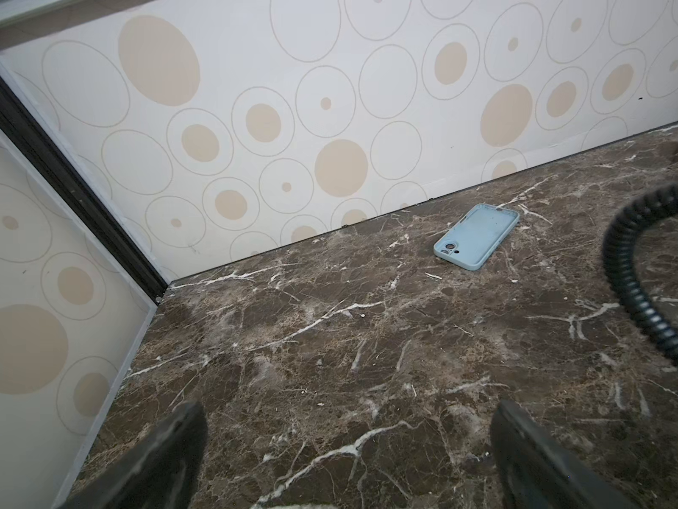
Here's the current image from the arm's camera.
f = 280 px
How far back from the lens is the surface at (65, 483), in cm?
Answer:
The camera is 37.4cm from the surface at (65, 483).
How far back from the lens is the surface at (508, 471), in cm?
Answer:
The camera is 8.3cm from the surface at (508, 471).
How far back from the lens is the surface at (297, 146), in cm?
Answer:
The camera is 52.1cm from the surface at (297, 146).
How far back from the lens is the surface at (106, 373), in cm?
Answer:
The camera is 47.3cm from the surface at (106, 373).
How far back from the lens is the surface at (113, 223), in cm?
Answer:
The camera is 53.0cm from the surface at (113, 223).
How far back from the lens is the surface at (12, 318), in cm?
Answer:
The camera is 37.4cm from the surface at (12, 318).
